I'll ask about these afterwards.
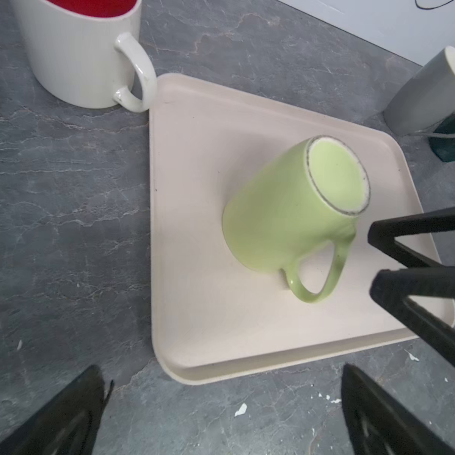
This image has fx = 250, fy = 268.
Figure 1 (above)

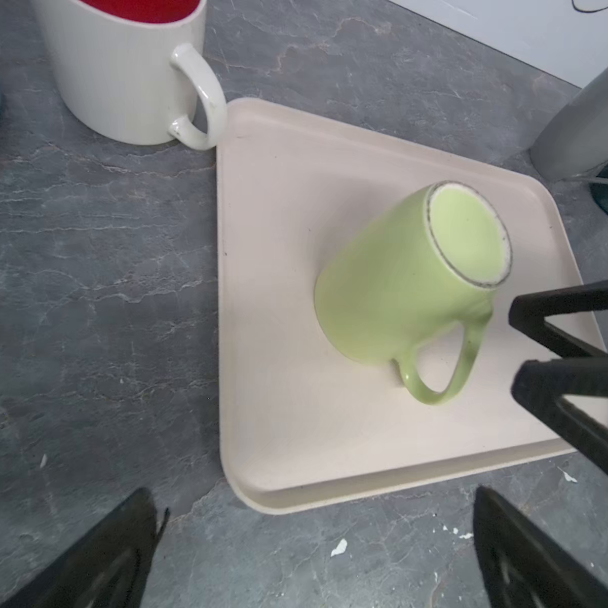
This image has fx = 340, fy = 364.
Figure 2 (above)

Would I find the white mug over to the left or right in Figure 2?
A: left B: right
A
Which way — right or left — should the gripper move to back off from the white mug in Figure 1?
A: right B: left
A
